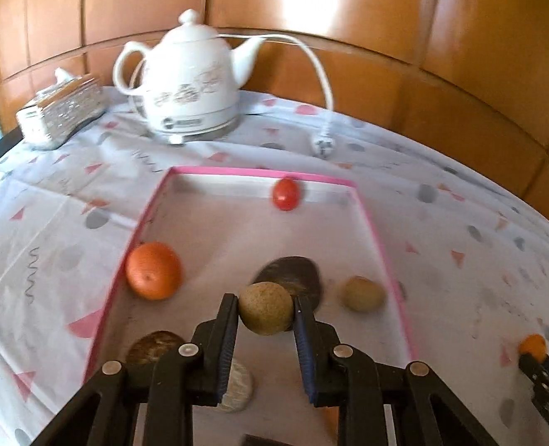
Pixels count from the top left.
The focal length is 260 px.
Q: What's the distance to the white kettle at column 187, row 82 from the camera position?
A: It's 279 millimetres away.
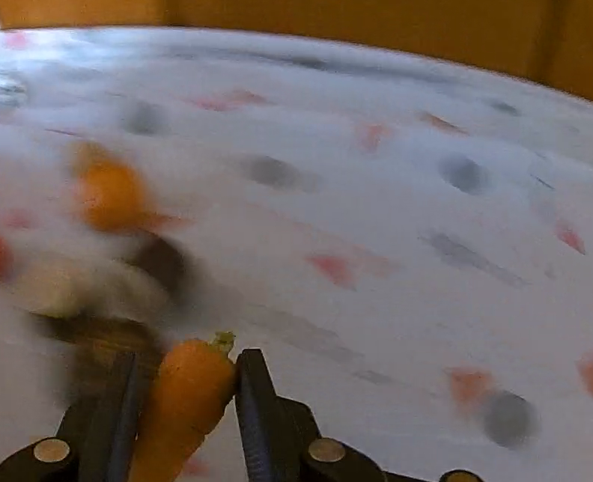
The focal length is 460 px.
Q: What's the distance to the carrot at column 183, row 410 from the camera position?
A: It's 101 millimetres away.
